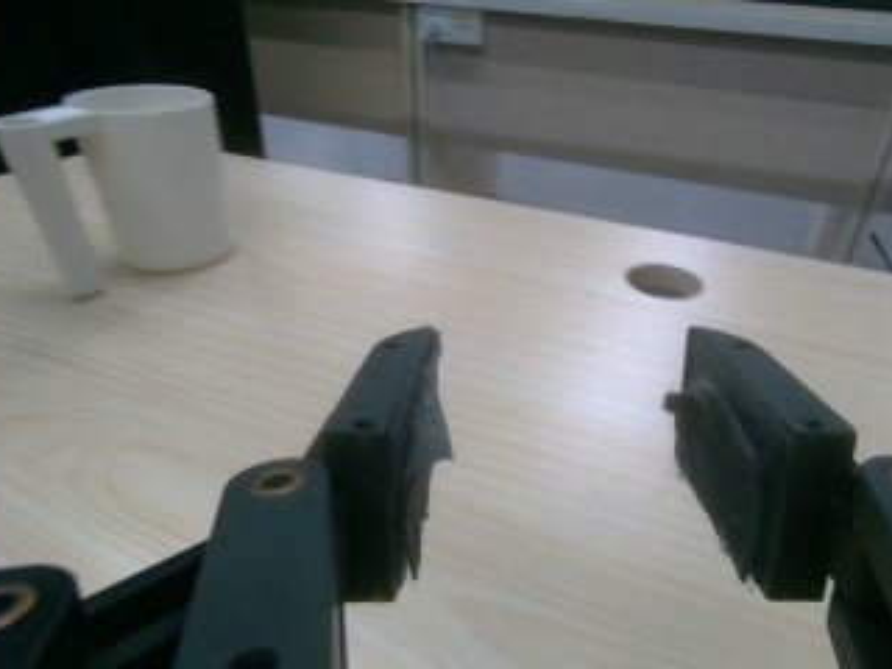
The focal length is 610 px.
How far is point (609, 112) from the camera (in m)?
1.548
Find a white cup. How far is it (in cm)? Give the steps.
Pixel: (143, 129)
Opposite edges: (95, 91), (141, 269)
Apparent size = √((141 - 95)² + (269 - 91)²) = 184 px
Physical size ≈ 10.5 cm
Distance = focal length · physical size / apparent size = 610 · 10.5 / 184 = 34.8 cm
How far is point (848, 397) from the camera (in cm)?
29.8
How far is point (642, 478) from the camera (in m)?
0.247
